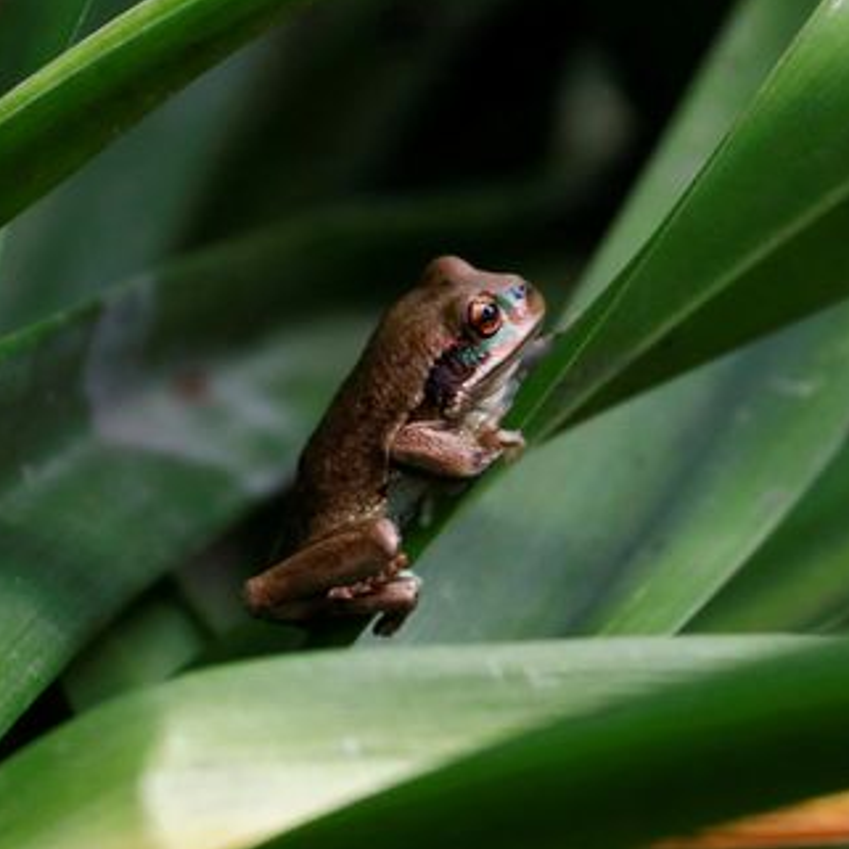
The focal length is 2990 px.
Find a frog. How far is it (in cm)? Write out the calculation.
Position in the image: (403, 443)
Endpoints: (297, 622), (503, 273)
Span in pixels = sqrt((503 - 297)**2 + (622 - 273)**2) = 405 px
True span ~ 4.1 cm
Distance = focal length * true span / span in pixels = 2990 * 4.1 / 405 = 30.3 cm
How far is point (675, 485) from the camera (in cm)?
29.0
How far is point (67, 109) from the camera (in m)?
0.236
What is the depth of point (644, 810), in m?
0.219
